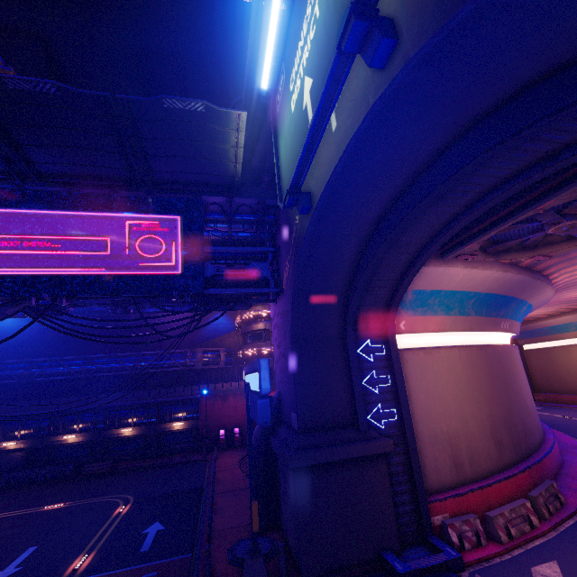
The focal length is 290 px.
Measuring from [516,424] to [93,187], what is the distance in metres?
25.1

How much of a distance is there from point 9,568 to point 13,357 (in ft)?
119

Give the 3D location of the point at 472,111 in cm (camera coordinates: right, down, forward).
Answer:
(387, -372, 605)

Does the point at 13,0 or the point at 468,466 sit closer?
the point at 468,466

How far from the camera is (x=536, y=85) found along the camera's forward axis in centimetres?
520

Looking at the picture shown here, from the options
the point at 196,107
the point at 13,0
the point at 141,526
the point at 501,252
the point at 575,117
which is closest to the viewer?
the point at 575,117

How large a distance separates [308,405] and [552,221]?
1100cm

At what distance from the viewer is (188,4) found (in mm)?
56750

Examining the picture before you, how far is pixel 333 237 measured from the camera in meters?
10.8

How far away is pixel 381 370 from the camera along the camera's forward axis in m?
13.3

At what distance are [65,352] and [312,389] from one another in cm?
4293

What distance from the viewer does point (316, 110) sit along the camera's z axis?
22.1 feet

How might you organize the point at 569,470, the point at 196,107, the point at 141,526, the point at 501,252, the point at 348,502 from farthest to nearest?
the point at 569,470, the point at 141,526, the point at 501,252, the point at 348,502, the point at 196,107

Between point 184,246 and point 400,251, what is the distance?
926cm

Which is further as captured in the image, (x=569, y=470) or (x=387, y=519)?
(x=569, y=470)

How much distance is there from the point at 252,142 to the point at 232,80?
202 feet

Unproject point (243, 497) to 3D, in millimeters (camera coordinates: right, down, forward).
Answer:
(-2707, 12660, 17500)

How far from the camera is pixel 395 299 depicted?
43.1ft

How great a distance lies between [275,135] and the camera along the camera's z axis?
474 inches

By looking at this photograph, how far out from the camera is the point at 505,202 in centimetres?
905

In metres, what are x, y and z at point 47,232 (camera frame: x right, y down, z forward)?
(-9.86, -2.30, 11.80)

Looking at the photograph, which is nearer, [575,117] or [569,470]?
[575,117]

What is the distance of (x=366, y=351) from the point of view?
13.5 metres
